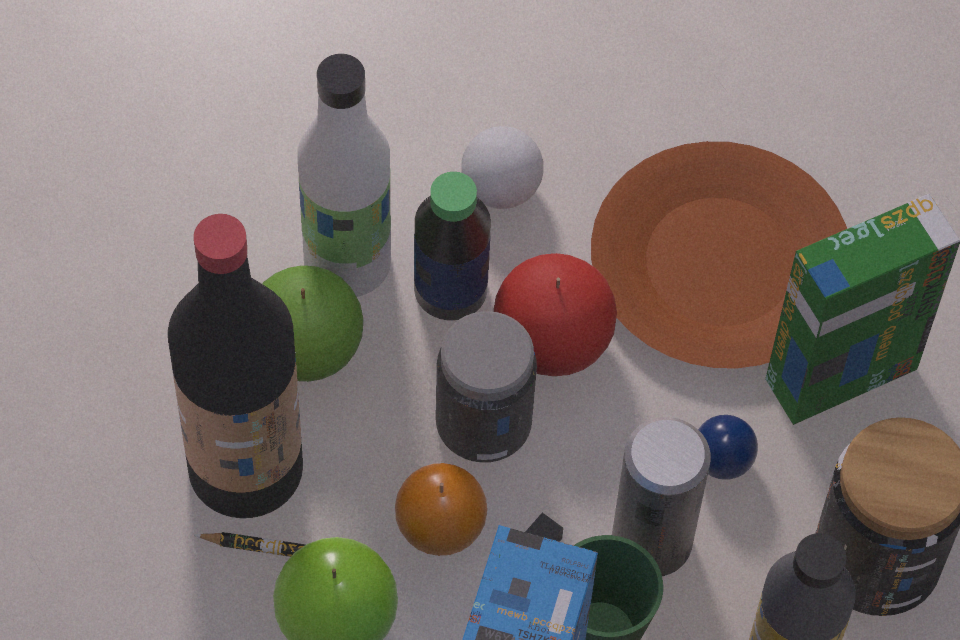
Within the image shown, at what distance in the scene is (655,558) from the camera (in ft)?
6.030

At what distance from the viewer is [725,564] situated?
1.874 m

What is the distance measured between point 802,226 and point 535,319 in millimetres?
225

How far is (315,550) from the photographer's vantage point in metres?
1.800

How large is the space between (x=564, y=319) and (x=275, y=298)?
0.232 m

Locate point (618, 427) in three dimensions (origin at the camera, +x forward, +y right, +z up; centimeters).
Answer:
(192.0, 9.2, -7.2)

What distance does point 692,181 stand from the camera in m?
2.003

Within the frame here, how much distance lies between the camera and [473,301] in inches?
76.51

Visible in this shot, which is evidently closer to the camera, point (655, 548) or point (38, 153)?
point (655, 548)

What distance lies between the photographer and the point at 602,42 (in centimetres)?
206.8

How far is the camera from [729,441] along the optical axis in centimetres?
187.0

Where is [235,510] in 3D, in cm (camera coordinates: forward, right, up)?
(187.2, -15.9, -12.4)

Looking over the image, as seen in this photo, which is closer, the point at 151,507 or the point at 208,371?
the point at 208,371

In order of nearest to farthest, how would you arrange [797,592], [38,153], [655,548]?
[797,592], [655,548], [38,153]

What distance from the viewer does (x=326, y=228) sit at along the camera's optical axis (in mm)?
1885

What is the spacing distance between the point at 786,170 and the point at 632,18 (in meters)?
0.172
